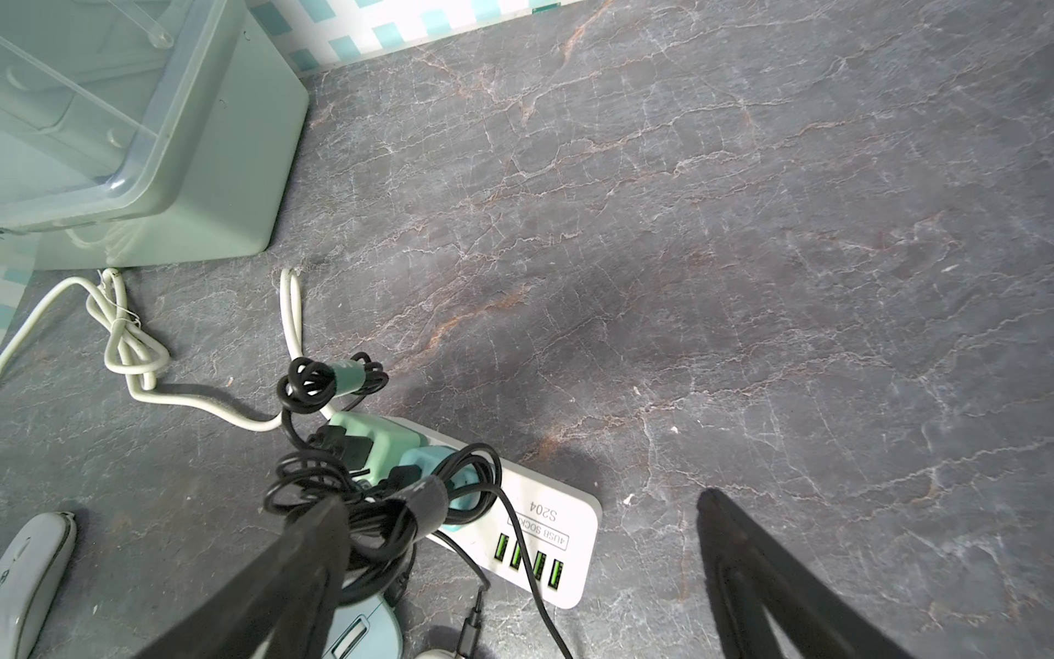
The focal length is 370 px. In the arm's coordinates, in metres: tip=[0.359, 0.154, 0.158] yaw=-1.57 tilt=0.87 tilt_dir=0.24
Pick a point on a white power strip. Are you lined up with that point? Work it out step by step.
White power strip: at (558, 513)
Going straight down, the gripper lands at: (578, 501)
Gap right in the picture ≈ -0.011 m
Gap up in the picture ≈ -0.006 m
Picture right, in the arm's axes = (cos(yaw), sin(yaw)) = (cos(-1.57), sin(-1.57)) = (0.001, -1.000)
Picture up, in the arm's axes = (-sin(yaw), cos(yaw)) = (1.000, 0.001)
Move = gap right * picture right + gap up * picture up = -0.011 * (0.001, -1.000) + (-0.006) * (1.000, 0.001) = (-0.006, 0.011) m
Goal = tip + move = (0.359, 0.154) + (-0.006, 0.011) = (0.353, 0.165) m
Length of the move = sqrt((-0.006)^2 + 0.011^2) = 0.013 m
Lined up (within 0.02 m)? 0.013 < 0.02, so yes
